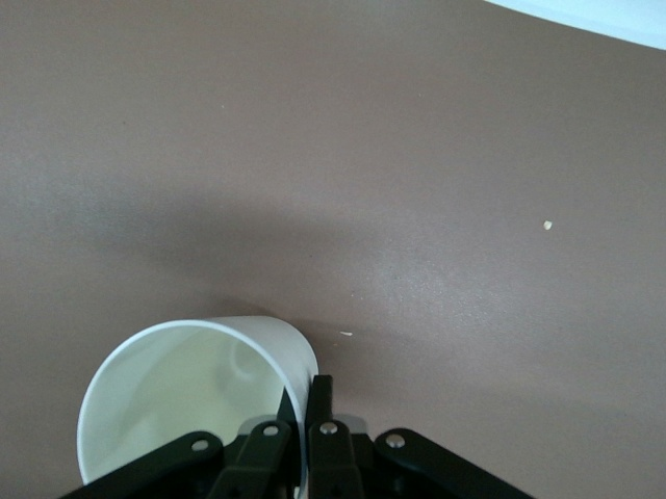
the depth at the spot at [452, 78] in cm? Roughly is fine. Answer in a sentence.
The spot at [452, 78] is at a depth of 22 cm.
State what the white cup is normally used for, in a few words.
Holding drinks
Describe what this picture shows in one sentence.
A black gripper is holding the rim of a white cup over a plain brownish-grey surface with a few tiny pale specks, and the curved edge of another white object shows at the top right.
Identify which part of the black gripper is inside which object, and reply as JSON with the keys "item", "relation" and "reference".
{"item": "left gripper finger", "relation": "in", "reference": "white cup"}
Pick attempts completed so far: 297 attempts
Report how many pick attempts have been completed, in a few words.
297 attempts
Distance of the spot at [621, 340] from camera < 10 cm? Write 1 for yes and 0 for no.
0
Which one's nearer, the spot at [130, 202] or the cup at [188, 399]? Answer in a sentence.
The spot at [130, 202] and the cup at [188, 399] differ in depth, and the closer of them is the cup at [188, 399].
